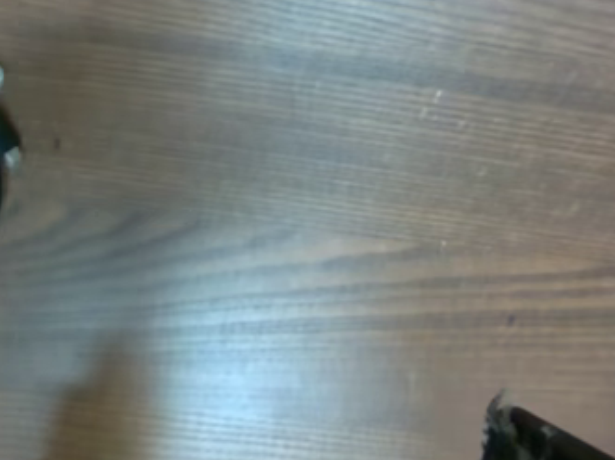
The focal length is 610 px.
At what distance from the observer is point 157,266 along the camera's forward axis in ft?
1.04

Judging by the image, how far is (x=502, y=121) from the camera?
1.049ft

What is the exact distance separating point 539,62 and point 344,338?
0.17 meters

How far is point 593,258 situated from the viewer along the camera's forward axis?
0.36 metres

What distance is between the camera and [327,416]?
1.207 ft

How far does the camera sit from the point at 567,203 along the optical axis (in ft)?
1.12

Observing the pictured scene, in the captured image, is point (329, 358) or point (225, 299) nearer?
point (225, 299)

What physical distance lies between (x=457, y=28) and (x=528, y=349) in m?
0.19

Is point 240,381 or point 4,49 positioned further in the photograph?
point 240,381

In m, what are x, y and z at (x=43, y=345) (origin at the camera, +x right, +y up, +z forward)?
(-0.149, -0.066, 0.322)

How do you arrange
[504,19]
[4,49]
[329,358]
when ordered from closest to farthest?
[4,49] → [504,19] → [329,358]

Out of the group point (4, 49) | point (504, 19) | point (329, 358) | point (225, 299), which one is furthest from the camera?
point (329, 358)

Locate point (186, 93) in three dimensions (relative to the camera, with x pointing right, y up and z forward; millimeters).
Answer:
(-59, 67, 288)

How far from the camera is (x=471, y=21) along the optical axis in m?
0.30

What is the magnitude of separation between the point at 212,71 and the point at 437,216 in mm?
139

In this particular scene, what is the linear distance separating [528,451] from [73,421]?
12.40 inches

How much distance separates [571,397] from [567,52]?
201 millimetres

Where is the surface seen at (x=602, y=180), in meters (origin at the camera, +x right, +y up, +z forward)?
(0.149, 0.026, 0.340)

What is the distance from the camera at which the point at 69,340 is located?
0.32 metres

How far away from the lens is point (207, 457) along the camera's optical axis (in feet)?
1.20

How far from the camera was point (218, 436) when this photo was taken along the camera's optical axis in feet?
1.19

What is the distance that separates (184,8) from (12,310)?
18.6 cm

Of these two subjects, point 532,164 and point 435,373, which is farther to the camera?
point 435,373
